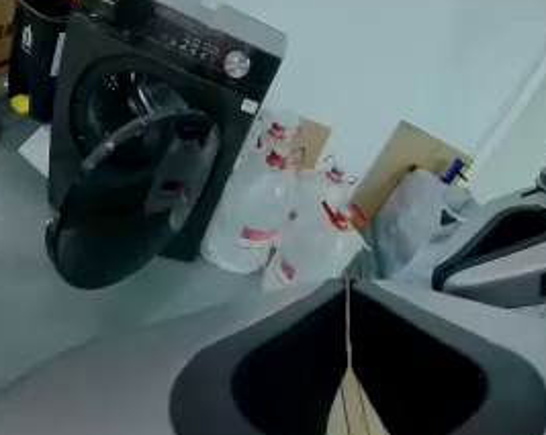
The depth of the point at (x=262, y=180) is 1.09 metres.
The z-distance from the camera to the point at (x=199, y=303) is 1.17 metres.
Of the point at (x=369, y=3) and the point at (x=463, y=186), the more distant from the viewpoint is the point at (x=463, y=186).
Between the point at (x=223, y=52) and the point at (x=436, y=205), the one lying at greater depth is the point at (x=436, y=205).
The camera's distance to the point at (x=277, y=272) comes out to 1.36 metres.
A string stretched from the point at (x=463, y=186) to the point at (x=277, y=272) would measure 1.30 metres.
